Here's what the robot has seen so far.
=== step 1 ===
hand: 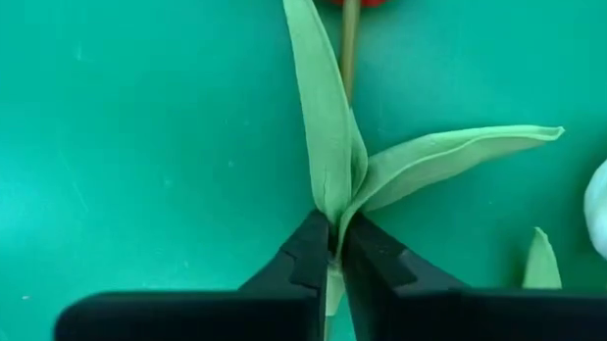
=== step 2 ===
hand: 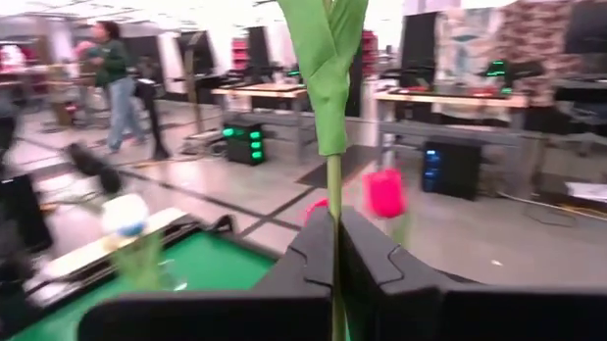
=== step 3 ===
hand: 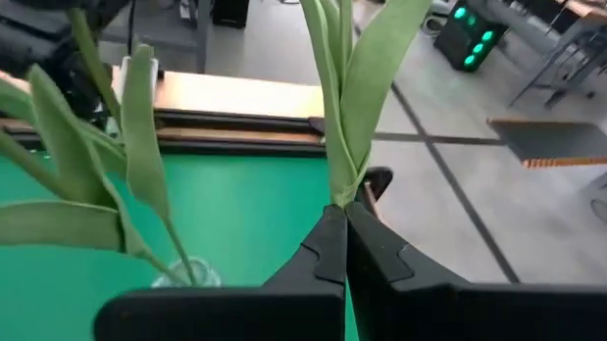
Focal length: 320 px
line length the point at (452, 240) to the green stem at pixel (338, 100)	167.8 centimetres.
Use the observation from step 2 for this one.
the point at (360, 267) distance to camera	7.2 centimetres.
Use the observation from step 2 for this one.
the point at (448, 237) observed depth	223.0 centimetres.
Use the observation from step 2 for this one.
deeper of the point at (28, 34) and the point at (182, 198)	The point at (28, 34).
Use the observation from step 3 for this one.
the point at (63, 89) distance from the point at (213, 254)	22.7 centimetres.
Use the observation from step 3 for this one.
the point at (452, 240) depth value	157.7 centimetres.
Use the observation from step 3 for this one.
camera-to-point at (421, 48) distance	291.5 centimetres.
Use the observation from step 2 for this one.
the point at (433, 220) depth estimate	244.2 centimetres.
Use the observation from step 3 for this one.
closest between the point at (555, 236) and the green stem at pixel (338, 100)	The green stem at pixel (338, 100).
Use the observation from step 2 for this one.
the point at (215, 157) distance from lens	398.7 centimetres.
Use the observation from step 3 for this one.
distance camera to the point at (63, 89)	31.7 centimetres.
